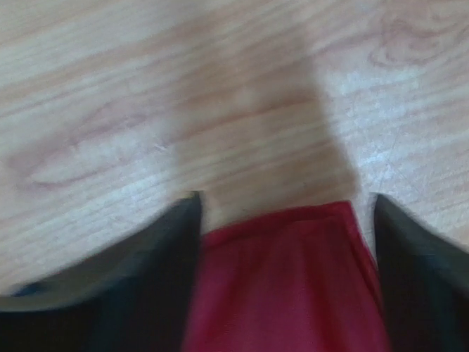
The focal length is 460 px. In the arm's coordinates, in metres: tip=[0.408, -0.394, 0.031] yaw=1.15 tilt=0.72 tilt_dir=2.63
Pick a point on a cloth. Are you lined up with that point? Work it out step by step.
Cloth: pixel (285, 340)
Spot straight below the gripper: (284, 194)
Gap right in the image ≈ 0.001 m
Gap up in the image ≈ -0.058 m
Image right, in the arm's axes = (cos(yaw), sin(yaw)) = (cos(1.15), sin(1.15)) = (0.408, 0.913)
Image up, in the arm's axes = (-sin(yaw), cos(yaw)) = (-0.913, 0.408)
Move = gap right · image right + gap up · image up = 0.001 · (0.408, 0.913) + (-0.058) · (-0.913, 0.408) = (0.053, -0.023) m
New position = tip + move = (0.408, -0.394) + (0.053, -0.023) = (0.461, -0.417) m
Distance to move = √(0.053² + (-0.023)²) = 0.058 m
Lined up (within 0.02 m)? 0.058 ≥ 0.02, so no
